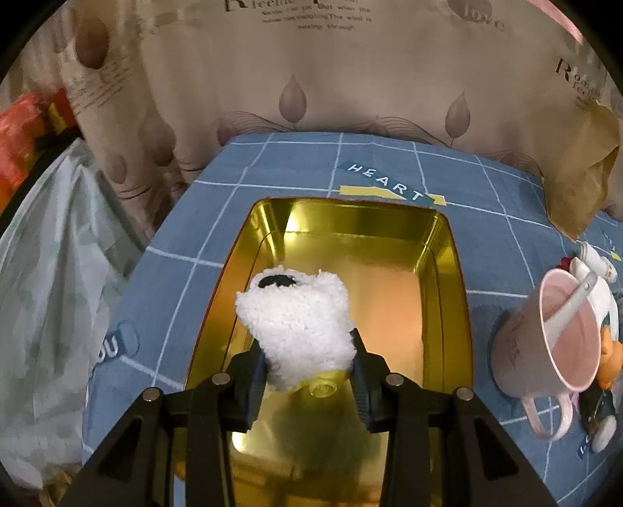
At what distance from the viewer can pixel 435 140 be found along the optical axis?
0.34 metres

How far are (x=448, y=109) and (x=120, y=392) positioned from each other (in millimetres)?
582

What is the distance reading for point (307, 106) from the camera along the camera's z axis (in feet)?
1.10

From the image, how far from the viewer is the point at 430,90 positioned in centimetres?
26.2

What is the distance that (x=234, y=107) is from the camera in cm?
35.6

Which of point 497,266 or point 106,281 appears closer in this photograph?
point 497,266

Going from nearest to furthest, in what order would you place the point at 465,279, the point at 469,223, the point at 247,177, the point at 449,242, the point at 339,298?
the point at 339,298 < the point at 449,242 < the point at 465,279 < the point at 469,223 < the point at 247,177

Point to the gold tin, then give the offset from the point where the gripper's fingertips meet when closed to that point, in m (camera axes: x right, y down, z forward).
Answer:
(448, 250), offset (0.115, -0.050, 0.038)

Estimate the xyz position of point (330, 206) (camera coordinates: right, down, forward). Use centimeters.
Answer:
(2.1, -5.5, 20.7)

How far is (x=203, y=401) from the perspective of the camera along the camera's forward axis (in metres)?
0.06

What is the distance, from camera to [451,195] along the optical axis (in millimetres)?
262

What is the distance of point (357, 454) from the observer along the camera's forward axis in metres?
0.13

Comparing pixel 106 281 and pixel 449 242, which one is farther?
pixel 106 281

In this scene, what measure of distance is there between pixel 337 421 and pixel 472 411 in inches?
4.59

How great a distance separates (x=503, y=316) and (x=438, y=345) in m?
0.09

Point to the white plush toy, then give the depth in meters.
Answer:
(298, 326), 0.106 meters

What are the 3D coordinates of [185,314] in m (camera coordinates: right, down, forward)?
(-0.115, 0.043, 0.203)

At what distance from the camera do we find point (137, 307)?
0.664ft

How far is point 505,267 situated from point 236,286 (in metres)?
0.28
